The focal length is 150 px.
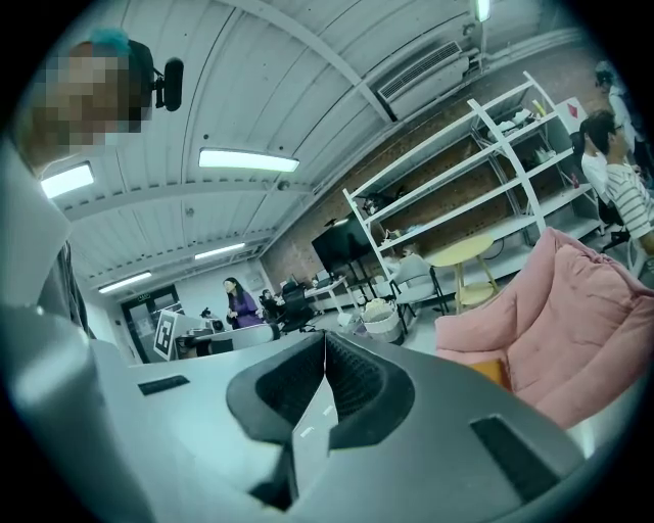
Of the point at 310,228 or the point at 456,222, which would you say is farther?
the point at 310,228

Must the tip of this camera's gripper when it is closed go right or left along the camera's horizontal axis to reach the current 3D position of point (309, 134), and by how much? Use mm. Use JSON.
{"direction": "left", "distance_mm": 243}

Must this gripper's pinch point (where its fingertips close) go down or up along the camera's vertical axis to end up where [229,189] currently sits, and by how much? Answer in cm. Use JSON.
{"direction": "up", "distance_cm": 106.6}

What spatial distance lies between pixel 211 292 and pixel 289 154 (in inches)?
182.29

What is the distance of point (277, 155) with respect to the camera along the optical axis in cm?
160.4

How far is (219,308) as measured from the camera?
4201mm

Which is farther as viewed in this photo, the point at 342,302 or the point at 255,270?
the point at 255,270

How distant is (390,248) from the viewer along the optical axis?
2.492 metres

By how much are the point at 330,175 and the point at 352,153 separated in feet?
1.984

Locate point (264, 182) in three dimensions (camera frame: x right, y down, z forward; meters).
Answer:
(-1.088, -1.333, 2.421)

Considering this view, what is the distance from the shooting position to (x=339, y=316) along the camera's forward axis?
6.993 feet

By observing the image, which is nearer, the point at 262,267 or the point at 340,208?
the point at 340,208

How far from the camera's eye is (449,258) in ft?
3.740

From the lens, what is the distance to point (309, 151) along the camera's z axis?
223.0 centimetres

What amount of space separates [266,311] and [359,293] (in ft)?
7.900

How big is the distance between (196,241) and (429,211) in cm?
467.8

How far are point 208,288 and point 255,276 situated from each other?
1.658 metres

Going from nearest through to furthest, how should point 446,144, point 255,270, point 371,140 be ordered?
1. point 446,144
2. point 371,140
3. point 255,270

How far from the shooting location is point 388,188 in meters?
2.337

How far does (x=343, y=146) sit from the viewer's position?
243.4 centimetres

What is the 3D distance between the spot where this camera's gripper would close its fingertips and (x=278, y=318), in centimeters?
386.1

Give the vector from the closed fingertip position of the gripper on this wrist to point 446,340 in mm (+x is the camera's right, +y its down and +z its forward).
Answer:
(613, 363, 508)

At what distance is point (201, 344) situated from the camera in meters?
0.141

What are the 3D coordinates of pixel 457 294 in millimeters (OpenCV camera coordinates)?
(1189, 328, 1142)

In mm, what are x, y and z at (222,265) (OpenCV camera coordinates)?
(-3407, 206, 4481)

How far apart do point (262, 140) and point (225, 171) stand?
67.0 cm

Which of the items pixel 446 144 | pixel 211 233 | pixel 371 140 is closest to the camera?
pixel 446 144
